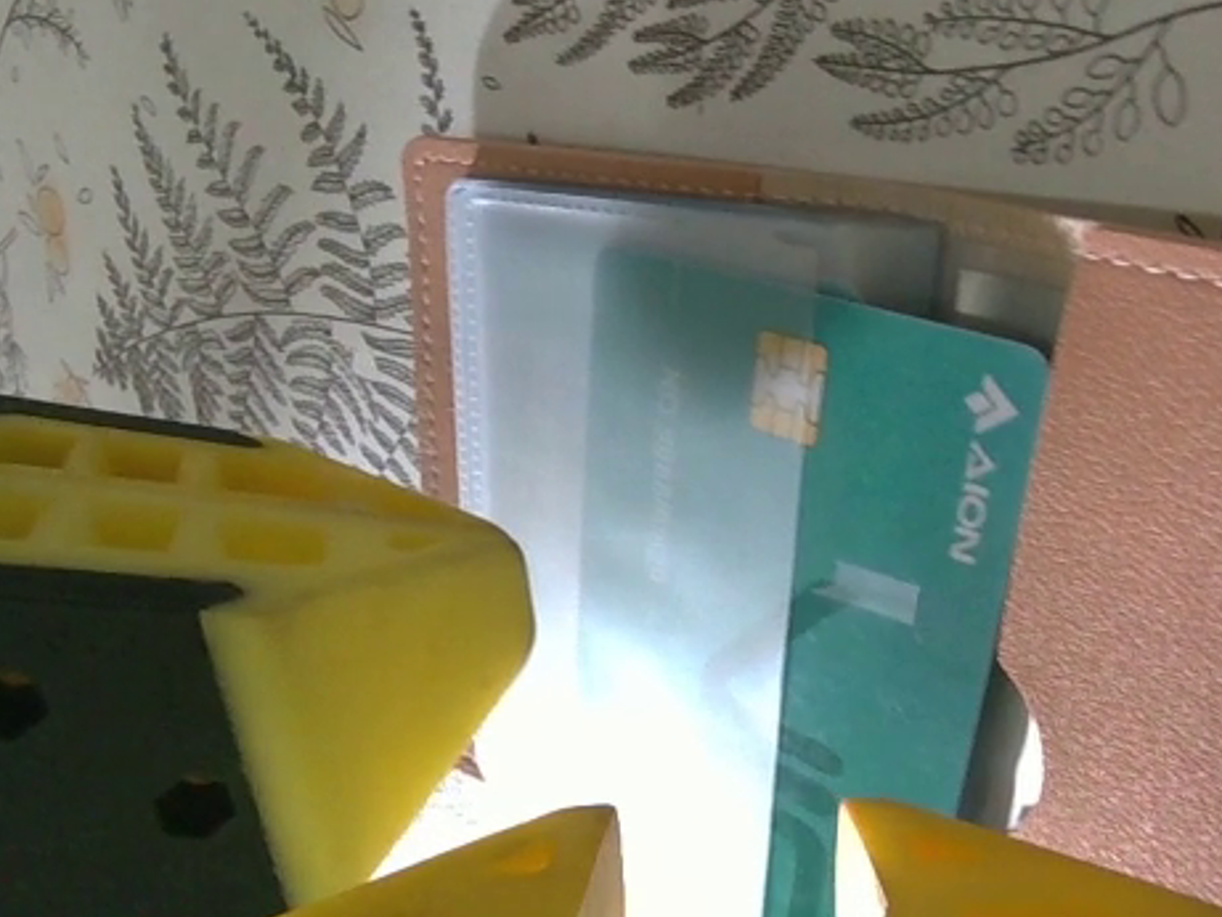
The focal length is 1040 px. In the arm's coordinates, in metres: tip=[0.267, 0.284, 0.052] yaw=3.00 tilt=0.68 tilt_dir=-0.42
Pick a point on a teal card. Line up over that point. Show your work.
Teal card: at (910, 592)
Spot straight below the gripper: (875, 731)
Gap right in the image ≈ 0.004 m
Gap up in the image ≈ 0.018 m
Image right, in the arm's axes = (cos(yaw), sin(yaw)) = (cos(3.00), sin(3.00)) = (-0.990, 0.141)
Image up, in the arm's axes = (-sin(yaw), cos(yaw)) = (-0.141, -0.990)
Move = gap right × image right + gap up × image up = 0.004 × (-0.990, 0.141) + 0.018 × (-0.141, -0.990) = (-0.006, -0.017) m
Goal = tip + move = (0.267, 0.284) + (-0.006, -0.017) = (0.261, 0.267) m
Length of the move = √((-0.006)² + (-0.017)²) = 0.018 m
Lined up before moving (within 0.02 m)? 0.018 < 0.02, so yes
